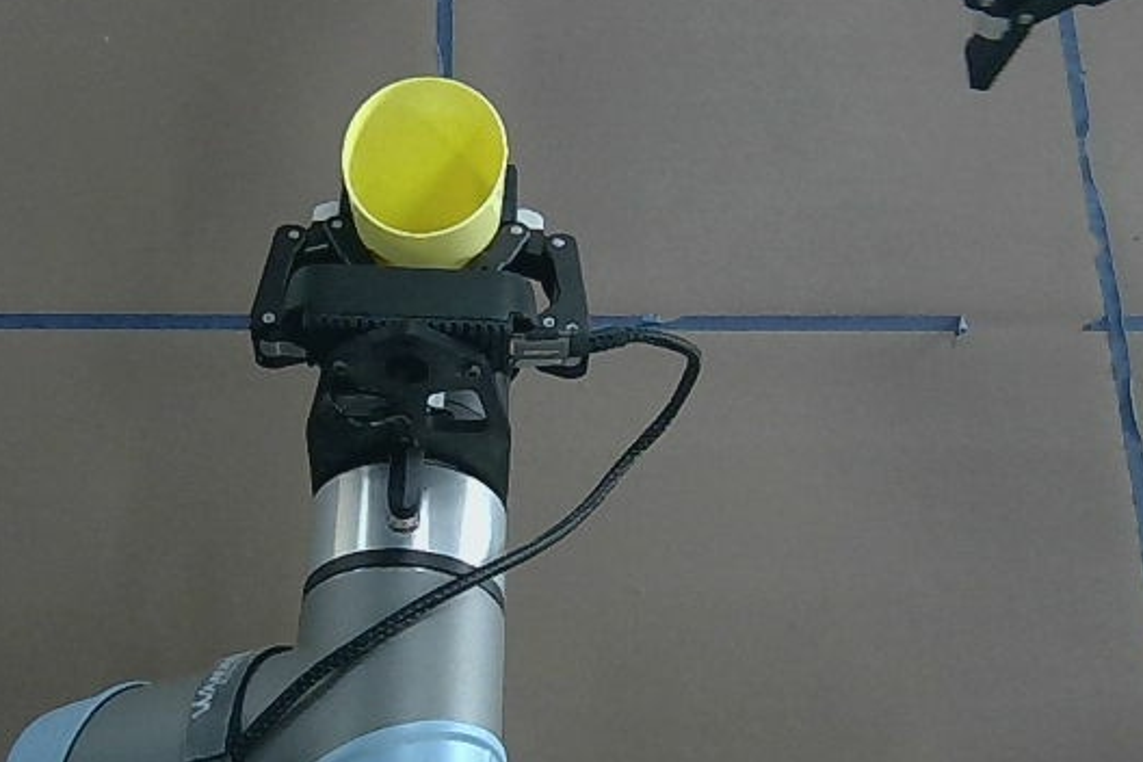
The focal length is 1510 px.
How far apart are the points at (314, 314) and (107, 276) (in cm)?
42.3
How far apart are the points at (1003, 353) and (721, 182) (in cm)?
19.7
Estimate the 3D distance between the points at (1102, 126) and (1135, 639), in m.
0.332
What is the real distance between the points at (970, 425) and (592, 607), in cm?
24.8
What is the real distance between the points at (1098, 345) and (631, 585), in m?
0.318
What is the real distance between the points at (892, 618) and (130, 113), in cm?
55.2
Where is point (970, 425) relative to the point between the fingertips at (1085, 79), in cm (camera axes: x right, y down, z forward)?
4.8, 12.1, 28.4
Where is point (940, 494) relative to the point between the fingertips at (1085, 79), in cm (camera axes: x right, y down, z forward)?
2.6, 16.1, 27.0
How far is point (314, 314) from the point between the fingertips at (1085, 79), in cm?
31.9
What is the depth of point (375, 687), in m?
0.504
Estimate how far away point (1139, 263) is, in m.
0.911
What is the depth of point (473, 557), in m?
0.544
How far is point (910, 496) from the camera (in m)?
0.860
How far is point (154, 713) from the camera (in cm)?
54.7
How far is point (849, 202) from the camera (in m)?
0.931
